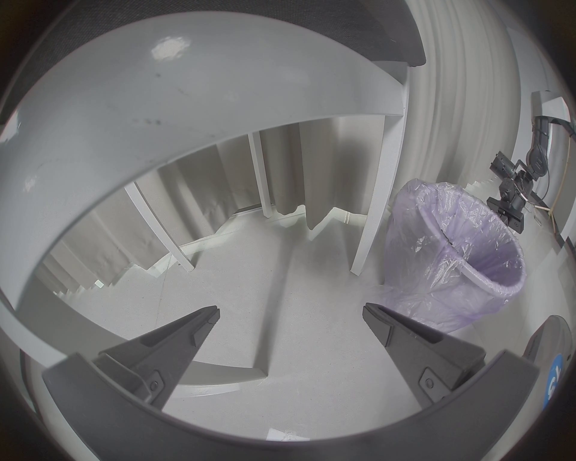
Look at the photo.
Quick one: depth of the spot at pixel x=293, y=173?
47.4 centimetres
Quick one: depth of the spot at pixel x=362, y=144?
36.5 centimetres
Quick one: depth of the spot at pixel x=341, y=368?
22.9 centimetres
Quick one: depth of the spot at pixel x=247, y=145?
44.4 centimetres
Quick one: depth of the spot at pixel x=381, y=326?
6.6 centimetres
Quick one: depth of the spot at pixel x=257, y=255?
46.2 centimetres
